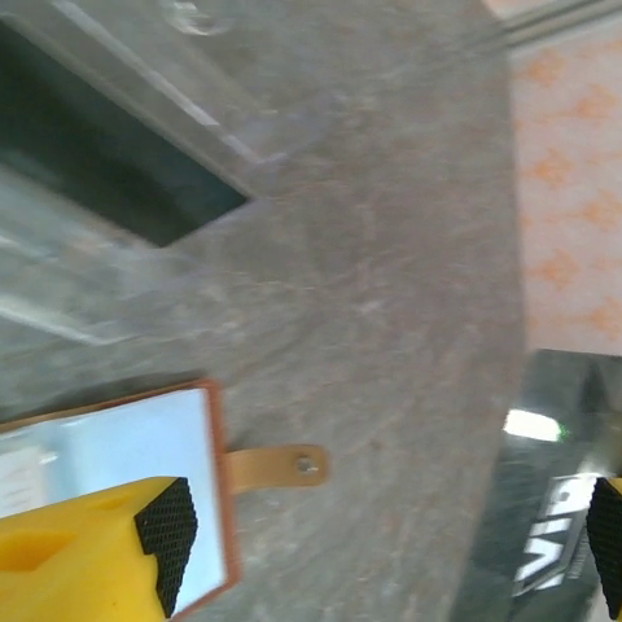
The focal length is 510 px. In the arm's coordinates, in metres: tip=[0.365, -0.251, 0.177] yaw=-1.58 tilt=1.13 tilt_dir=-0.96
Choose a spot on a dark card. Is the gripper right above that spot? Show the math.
Dark card: at (92, 156)
Going straight down, the gripper lands at: (10, 443)
Error right in the image ≈ 0.000 m
Error up in the image ≈ 0.093 m
Image right, in the arm's axes = (cos(yaw), sin(yaw)) = (cos(-1.58), sin(-1.58)) = (-0.009, -1.000)
Image up, in the arm's axes = (-sin(yaw), cos(yaw)) = (1.000, -0.009)
Move = error right * image right + error up * image up = 0.000 * (-0.009, -1.000) + 0.093 * (1.000, -0.009) = (0.093, -0.001) m
New position = tip + move = (0.365, -0.251) + (0.093, -0.001) = (0.458, -0.252) m
Distance to move = sqrt(0.093^2 + (-0.001)^2) = 0.093 m
Lined up (within 0.02 m)? 0.093 >= 0.02, so no
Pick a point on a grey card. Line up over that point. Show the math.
Grey card: at (565, 467)
Going straight down, the gripper lands at: (10, 443)
Error right in the image ≈ 0.031 m
Error up in the image ≈ 0.003 m
Image right, in the arm's axes = (cos(yaw), sin(yaw)) = (cos(-1.58), sin(-1.58)) = (-0.009, -1.000)
Image up, in the arm's axes = (-sin(yaw), cos(yaw)) = (1.000, -0.009)
Move = error right * image right + error up * image up = 0.031 * (-0.009, -1.000) + 0.003 * (1.000, -0.009) = (0.003, -0.031) m
New position = tip + move = (0.365, -0.251) + (0.003, -0.031) = (0.368, -0.282) m
Distance to move = sqrt(0.003^2 + (-0.031)^2) = 0.031 m
Lined up before moving (within 0.02 m)? 0.031 >= 0.02, so no
